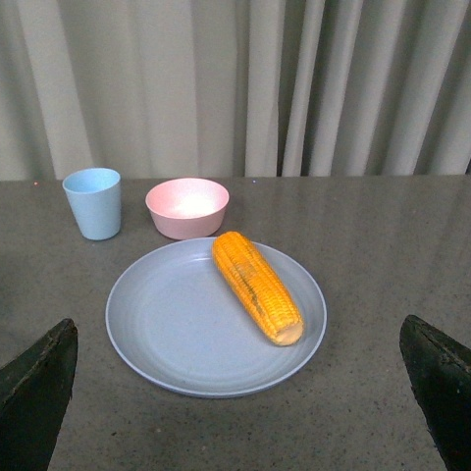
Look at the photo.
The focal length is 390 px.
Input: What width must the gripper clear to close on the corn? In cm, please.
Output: 4.6cm
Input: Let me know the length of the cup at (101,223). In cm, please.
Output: 10.1cm
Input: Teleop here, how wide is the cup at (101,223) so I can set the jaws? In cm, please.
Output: 6.5cm
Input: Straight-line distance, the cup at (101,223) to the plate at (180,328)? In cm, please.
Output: 20.7cm
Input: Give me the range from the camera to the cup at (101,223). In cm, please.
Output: 53.6cm
